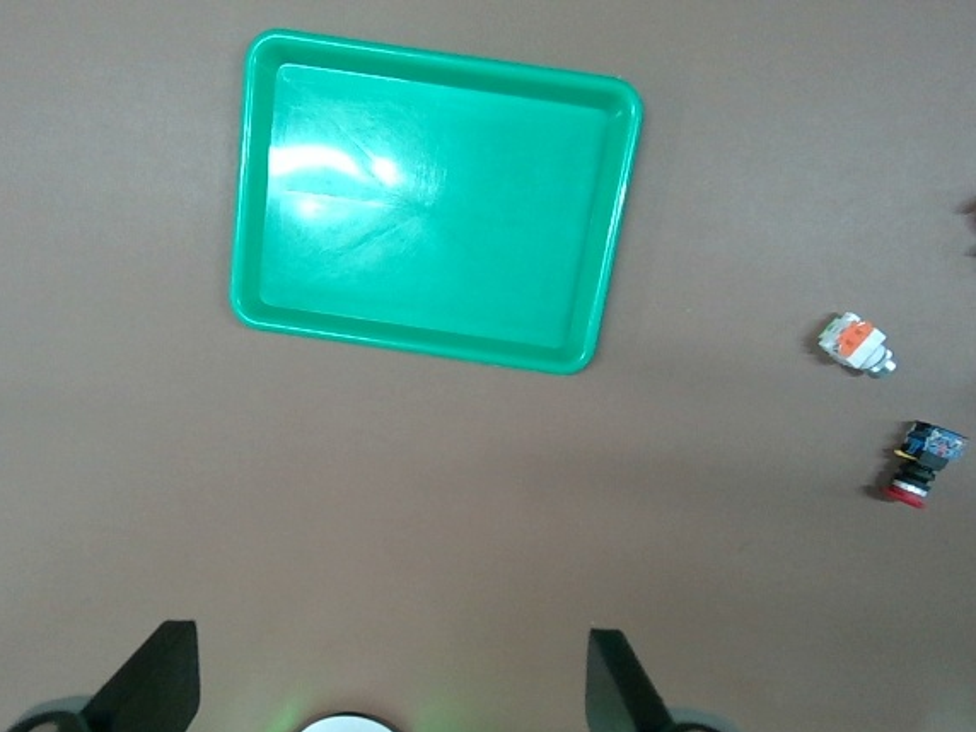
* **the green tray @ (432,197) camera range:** 60 centimeters
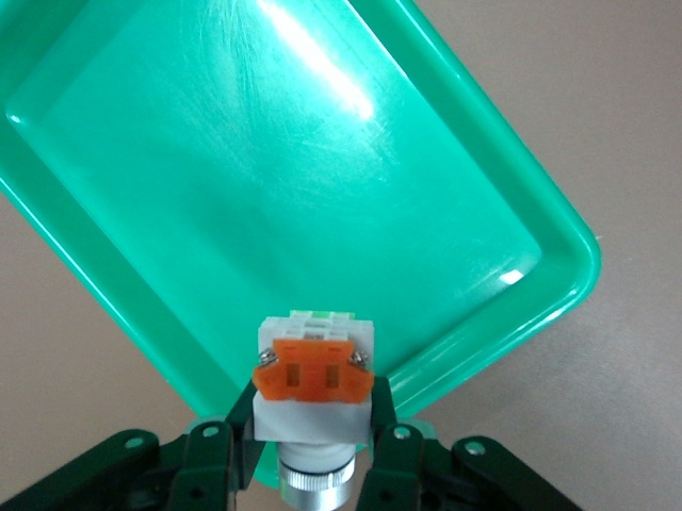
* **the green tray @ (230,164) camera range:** 26 centimeters
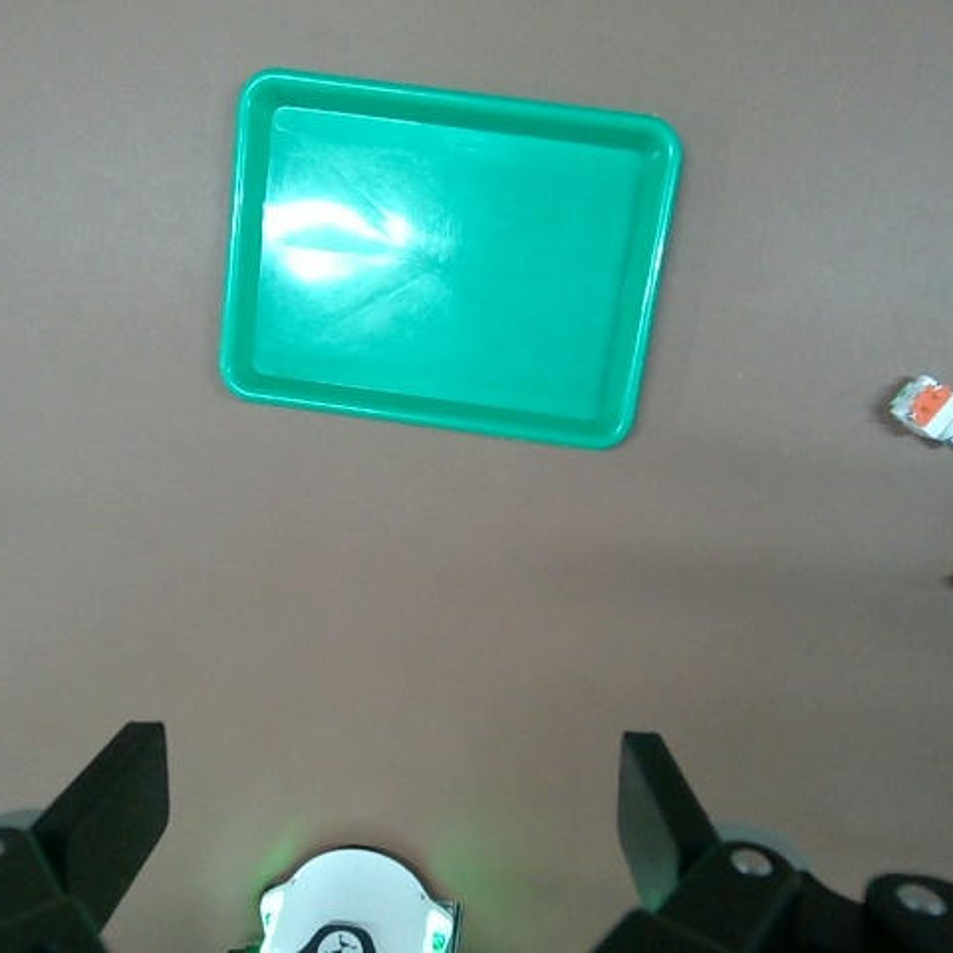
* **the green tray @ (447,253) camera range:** 62 centimeters
